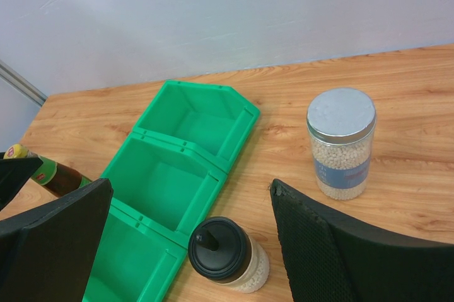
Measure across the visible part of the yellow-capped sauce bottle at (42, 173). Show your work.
True size ≈ 3.9 cm
Opposite edges: (37, 182), (52, 160)
Apparent size = √((52 − 37)² + (182 − 160)²) = 27 px
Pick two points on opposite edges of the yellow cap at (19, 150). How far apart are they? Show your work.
True size ≈ 3.0 cm
Opposite edges: (6, 151), (28, 150)
Apparent size = √((28 − 6)² + (151 − 150)²) = 22 px
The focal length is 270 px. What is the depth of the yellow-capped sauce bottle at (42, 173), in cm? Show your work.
Distance from the camera = focal length × true size / apparent size = 270 × 3.9 / 27 = 39.0 cm
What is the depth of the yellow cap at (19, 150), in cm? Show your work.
Distance from the camera = focal length × true size / apparent size = 270 × 3.0 / 22 = 36.8 cm
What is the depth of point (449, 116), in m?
0.342
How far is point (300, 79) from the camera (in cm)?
47.5
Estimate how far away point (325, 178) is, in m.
0.310
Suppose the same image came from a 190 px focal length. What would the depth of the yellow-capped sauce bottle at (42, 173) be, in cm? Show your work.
Distance from the camera = focal length × true size / apparent size = 190 × 3.9 / 27 = 27.4 cm
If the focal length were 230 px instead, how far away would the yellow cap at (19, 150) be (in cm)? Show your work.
Distance from the camera = focal length × true size / apparent size = 230 × 3.0 / 22 = 31.4 cm
